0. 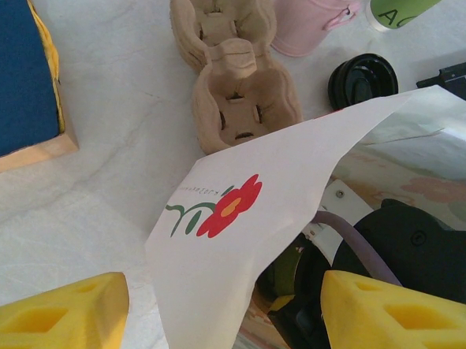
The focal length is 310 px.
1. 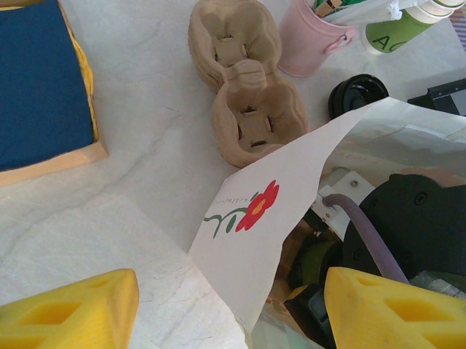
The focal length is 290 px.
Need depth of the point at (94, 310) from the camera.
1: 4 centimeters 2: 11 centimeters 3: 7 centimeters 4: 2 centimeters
3: 7 centimeters
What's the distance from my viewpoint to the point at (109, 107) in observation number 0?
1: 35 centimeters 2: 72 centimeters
1: 35 centimeters
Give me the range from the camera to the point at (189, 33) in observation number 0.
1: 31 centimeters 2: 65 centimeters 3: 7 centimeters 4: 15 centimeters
1: 31 centimeters
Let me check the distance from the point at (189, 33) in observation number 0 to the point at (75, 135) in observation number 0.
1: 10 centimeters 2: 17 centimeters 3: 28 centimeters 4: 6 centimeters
2: 17 centimeters
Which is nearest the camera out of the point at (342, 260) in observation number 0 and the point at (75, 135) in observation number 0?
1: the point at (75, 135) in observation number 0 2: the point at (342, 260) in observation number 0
2: the point at (342, 260) in observation number 0
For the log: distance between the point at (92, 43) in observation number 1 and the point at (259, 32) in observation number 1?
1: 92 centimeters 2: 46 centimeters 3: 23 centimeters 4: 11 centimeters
3: 23 centimeters
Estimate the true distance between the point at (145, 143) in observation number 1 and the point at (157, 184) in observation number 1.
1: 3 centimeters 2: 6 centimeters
2: 6 centimeters
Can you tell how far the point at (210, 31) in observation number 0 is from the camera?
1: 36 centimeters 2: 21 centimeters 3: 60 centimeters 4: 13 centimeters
1: 36 centimeters
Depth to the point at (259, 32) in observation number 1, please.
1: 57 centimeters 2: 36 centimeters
2: 36 centimeters
